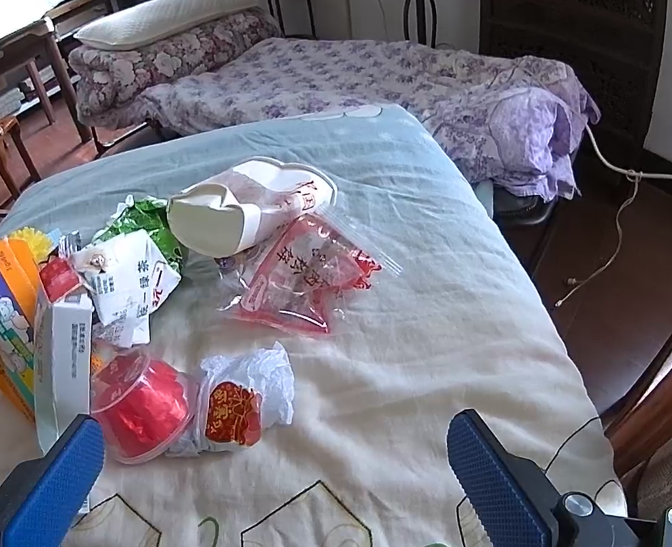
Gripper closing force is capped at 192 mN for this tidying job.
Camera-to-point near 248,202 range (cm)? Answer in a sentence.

The point near 248,202 has a depth from the camera of 21.2 cm.

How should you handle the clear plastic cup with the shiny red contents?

Grip it gently around its sides so the thin plastic isn't crushed.

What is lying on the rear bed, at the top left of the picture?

It is a white pillow resting on folded floral bedding.

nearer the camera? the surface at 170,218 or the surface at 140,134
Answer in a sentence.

Looking at the surface at 170,218 and the surface at 140,134, the camera sits closer to the surface at 170,218.

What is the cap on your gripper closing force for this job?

192 mN

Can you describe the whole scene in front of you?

A bed with a pale blue and cream cover has a collection of wrappers, packets, boxes and a plastic cup on its left side. Behind it is another bed or couch with purple floral fabric, and dark furniture stands in the background. Your two blue-padded gripper fingers show at the bottom corners.

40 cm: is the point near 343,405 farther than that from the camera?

no

